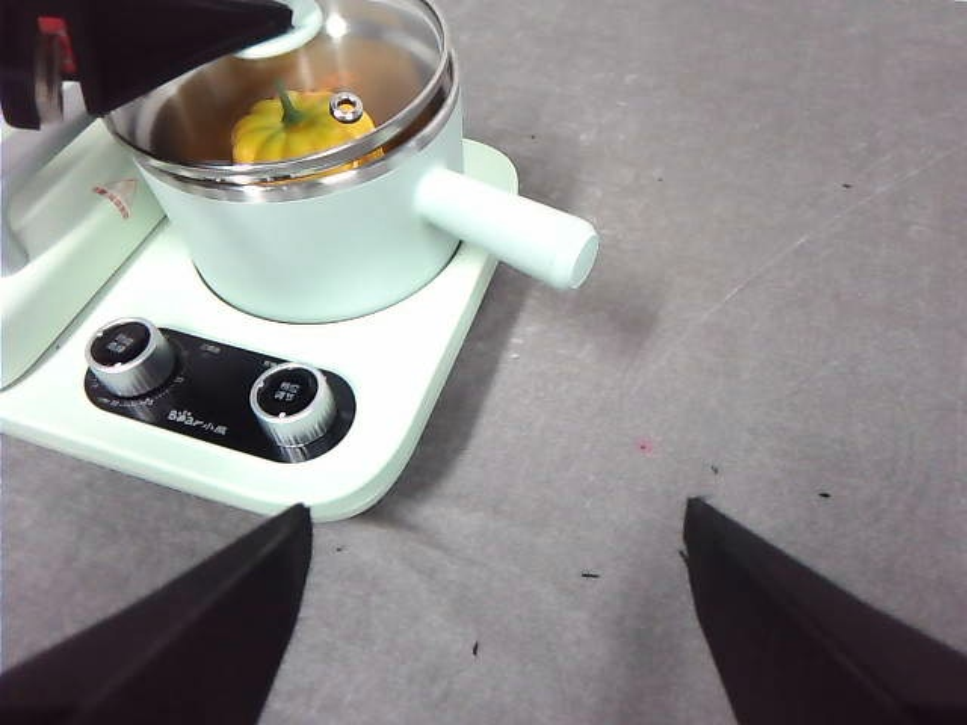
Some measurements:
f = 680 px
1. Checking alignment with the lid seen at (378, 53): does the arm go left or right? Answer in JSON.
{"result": "left"}
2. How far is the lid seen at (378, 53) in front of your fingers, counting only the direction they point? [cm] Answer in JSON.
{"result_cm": 29.7}
